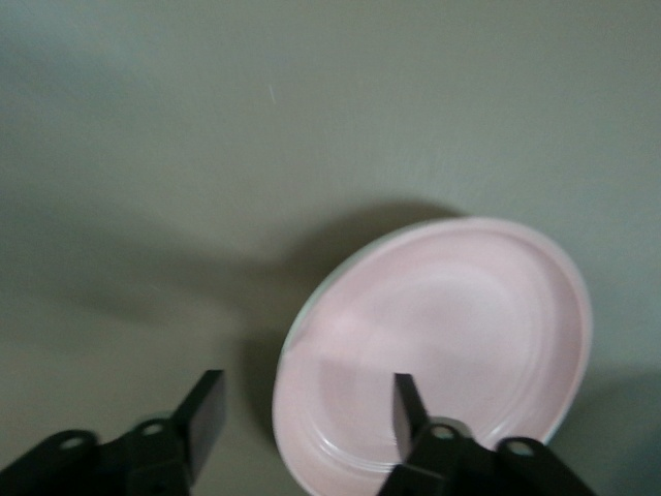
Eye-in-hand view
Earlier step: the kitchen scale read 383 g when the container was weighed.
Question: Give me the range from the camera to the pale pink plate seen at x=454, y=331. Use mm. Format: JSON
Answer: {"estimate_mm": 241}

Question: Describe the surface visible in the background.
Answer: It is a plain, smooth, greyish surface with soft shadows on it.

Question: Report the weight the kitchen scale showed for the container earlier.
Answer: The kitchen scale showed 383 g.

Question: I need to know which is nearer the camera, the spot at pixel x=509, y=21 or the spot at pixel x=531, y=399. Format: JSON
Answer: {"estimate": "spot at pixel x=509, y=21"}

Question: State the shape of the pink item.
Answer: Round and shallow, with a raised rim

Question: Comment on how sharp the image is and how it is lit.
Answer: The image is somewhat blurry and dimly lit, with soft shadows.

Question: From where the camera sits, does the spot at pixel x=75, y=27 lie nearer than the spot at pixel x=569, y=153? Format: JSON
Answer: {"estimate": true}

